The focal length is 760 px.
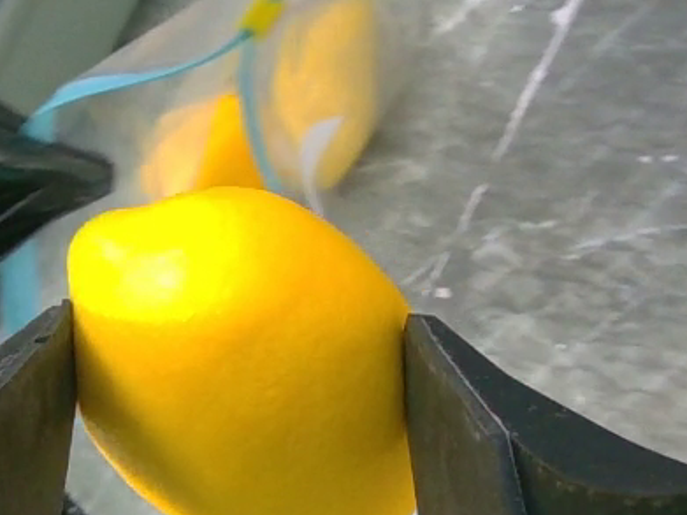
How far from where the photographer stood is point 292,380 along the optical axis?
0.130 metres

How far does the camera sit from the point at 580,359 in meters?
0.385

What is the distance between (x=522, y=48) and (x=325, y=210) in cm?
14.4

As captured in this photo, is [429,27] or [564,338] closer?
[564,338]

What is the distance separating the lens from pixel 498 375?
109 millimetres

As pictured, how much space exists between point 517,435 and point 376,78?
1.262 ft

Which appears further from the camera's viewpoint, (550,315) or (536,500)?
(550,315)

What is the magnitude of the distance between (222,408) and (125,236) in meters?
0.035

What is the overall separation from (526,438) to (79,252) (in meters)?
0.088

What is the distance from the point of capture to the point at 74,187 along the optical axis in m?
0.275

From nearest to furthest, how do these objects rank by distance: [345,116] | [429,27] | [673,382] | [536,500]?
[536,500], [673,382], [345,116], [429,27]

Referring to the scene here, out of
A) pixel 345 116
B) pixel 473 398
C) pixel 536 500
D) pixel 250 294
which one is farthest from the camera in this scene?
pixel 345 116

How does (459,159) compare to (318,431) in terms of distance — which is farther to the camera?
(459,159)

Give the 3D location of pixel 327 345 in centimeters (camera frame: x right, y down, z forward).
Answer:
(-0.3, 1.5, 13.2)

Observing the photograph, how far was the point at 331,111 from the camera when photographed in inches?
16.35

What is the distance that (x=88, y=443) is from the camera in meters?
0.527

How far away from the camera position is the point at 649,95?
38.7 cm

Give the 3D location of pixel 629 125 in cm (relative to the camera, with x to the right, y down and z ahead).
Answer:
(14.2, -6.6, 38.9)

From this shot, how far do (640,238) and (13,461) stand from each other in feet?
1.111

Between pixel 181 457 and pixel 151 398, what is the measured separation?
13 mm

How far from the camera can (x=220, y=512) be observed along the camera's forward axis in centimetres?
13.8

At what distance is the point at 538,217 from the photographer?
0.404 meters

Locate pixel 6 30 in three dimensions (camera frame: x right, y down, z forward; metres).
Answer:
(-0.219, -0.147, 0.471)
